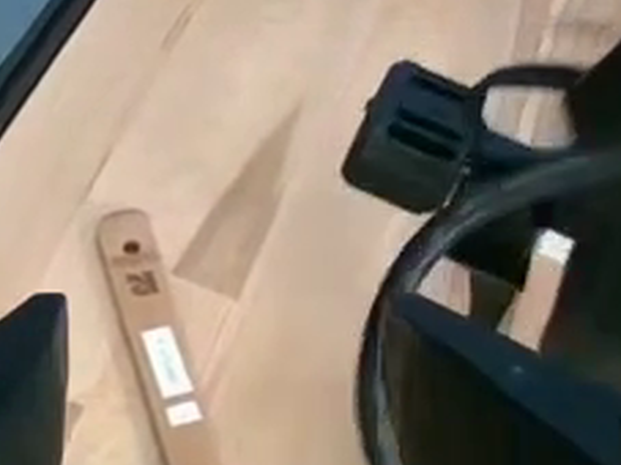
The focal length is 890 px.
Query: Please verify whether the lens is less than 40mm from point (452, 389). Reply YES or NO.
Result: NO
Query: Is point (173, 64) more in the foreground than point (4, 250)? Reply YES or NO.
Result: NO
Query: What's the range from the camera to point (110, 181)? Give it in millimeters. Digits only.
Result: 407
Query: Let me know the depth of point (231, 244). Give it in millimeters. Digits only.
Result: 403
